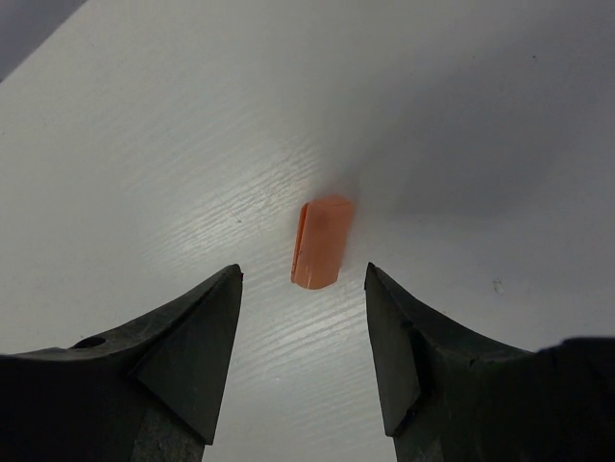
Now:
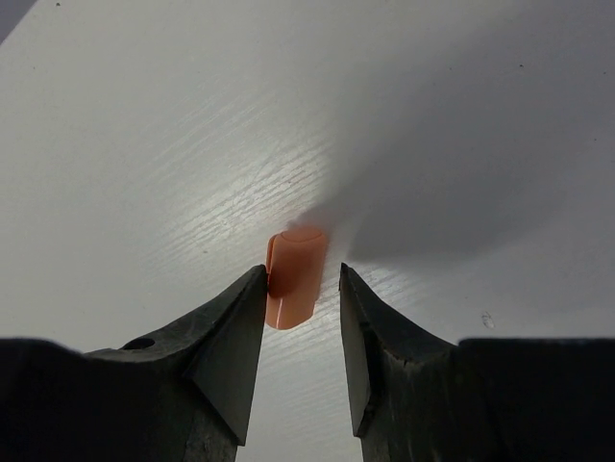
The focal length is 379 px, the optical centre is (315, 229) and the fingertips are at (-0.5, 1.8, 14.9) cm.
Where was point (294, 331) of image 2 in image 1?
[320, 293]
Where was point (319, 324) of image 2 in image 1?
[342, 292]
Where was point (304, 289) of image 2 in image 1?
[332, 252]
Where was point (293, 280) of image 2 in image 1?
[323, 244]
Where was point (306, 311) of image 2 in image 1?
[332, 274]
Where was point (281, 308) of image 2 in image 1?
[315, 266]
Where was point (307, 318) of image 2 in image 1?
[333, 282]
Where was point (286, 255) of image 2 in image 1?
[320, 219]
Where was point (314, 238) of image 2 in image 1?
[344, 204]
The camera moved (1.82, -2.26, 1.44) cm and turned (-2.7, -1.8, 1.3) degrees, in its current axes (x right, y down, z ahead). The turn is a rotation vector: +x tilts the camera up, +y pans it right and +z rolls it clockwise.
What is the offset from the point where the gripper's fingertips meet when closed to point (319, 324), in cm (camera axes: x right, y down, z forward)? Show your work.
Same point in image 1: (342, 292)
Lens distortion: small
Corrected for the turn = (342, 292) rotated by (2.7, 1.8, -1.3) degrees = (355, 273)
Shift in y = 273 − 324 = -51 px
Pixels from centre = 273 − 229 = 44 px
Depth = (focal length × move down − pixels from centre × move ahead) ÷ shift = (379 × (-2.26) − 44 × 1.44) ÷ (-51) = (-856.54 − 63.36) ÷ (-51) = -919.9 ÷ (-51) = 18.0 cm
Right of the camera = (x − centre x) × depth ÷ focal length = (319 − 315) × 18.0 ÷ 379 = 0.2 cm
Down from the camera = (y − centre y) × depth ÷ focal length = (324 − 229) × 18.0 ÷ 379 = 4.5 cm
From the fingertips = (right, down, depth) − fingertips = (0.2, 4.5, 18.0) − (-0.5, 1.8, 14.9) = (0.7, 2.7, 3.1) cm
Between the fingers? no
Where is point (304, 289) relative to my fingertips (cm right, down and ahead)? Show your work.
Same point in image 1: (332, 252)
Lens distortion: small
Corrected for the turn = (332, 252) rotated by (2.7, 1.8, -1.3) degrees = (344, 234)
Shift in y = 234 − 289 = -55 px
Pixels from centre = 234 − 229 = 5 px
Depth = (focal length × move down − pixels from centre × move ahead) ÷ shift = (379 × (-2.26) − 5 × 1.44) ÷ (-55) = (-856.54 − 7.2) ÷ (-55) = -863.74 ÷ (-55) = 15.7 cm
Right of the camera = (x − centre x) × depth ÷ focal length = (304 − 315) × 15.7 ÷ 379 = -0.5 cm
Down from the camera = (y − centre y) × depth ÷ focal length = (289 − 229) × 15.7 ÷ 379 = 2.5 cm
From the fingertips = (right, down, depth) − fingertips = (-0.5, 2.5, 15.7) − (-0.5, 1.8, 14.9) = (0.0, 0.7, 0.8) cm
Between the fingers? maybe
